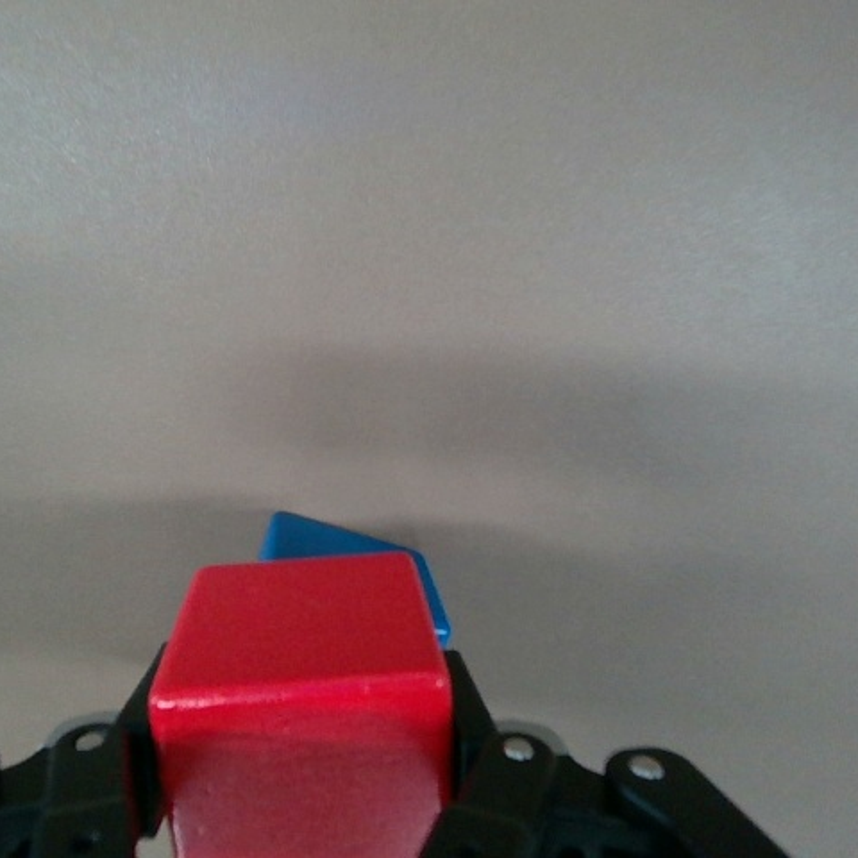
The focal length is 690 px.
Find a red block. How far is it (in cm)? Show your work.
Location: (302, 698)
Opposite edges: (149, 706), (451, 706)
Size in the image = 451 − 149 = 302 px
Physical size ≈ 5.1 cm
Depth = focal length × physical size / size in the image = 690 × 5.1 / 302 = 11.7 cm
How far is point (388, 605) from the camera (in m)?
0.140
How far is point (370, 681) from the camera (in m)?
0.118
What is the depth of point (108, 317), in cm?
19.7
